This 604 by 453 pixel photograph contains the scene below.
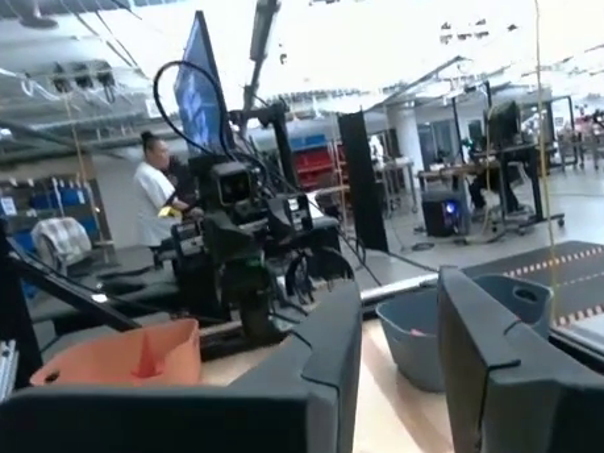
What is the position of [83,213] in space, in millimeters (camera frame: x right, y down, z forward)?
(-2299, -132, 4697)

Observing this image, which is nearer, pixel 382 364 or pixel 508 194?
pixel 382 364

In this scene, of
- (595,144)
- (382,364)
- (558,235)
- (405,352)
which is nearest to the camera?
(405,352)

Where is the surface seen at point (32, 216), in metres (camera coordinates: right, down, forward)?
(-2.675, -0.098, 4.453)

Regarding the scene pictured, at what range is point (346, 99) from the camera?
502.3 cm

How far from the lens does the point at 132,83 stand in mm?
4746

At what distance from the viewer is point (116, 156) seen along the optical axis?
4.787 meters

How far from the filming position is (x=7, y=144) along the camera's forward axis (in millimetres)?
4633

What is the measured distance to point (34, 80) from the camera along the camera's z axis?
15.058ft

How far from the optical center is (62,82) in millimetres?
4641

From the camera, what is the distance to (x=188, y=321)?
70.3 centimetres

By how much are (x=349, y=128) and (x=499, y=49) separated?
2.275m

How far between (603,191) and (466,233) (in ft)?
6.363

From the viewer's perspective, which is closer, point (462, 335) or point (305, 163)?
point (462, 335)

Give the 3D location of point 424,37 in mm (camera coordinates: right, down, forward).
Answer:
(1423, -2192, 4829)

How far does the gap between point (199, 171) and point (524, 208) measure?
190.81 inches

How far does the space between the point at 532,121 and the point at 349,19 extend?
2444mm

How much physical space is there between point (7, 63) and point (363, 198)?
3.719 meters

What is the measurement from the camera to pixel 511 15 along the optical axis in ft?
15.833

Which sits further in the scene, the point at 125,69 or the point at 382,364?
the point at 125,69

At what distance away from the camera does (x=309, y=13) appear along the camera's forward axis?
186.94 inches

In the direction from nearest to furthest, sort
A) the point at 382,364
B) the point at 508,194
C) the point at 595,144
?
the point at 382,364, the point at 508,194, the point at 595,144

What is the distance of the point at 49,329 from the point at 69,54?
427.2 cm
